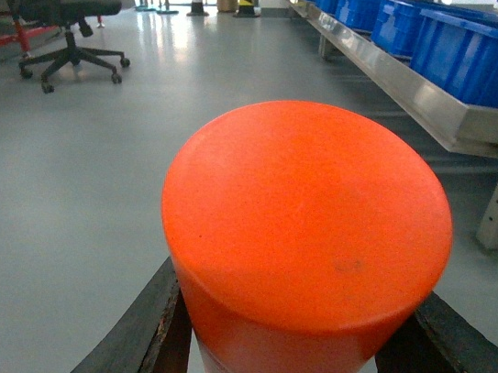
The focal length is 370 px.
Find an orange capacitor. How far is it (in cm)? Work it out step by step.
Pixel: (305, 241)
Edges: (168, 244), (451, 244)
Size in pixels = 451 - 168 = 283 px
Real size ≈ 4.8 cm
Depth = focal length × real size / size in pixels = 370 × 4.8 / 283 = 6.3 cm
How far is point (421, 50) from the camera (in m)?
1.032
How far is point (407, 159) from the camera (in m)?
0.066
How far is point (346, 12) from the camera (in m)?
1.668
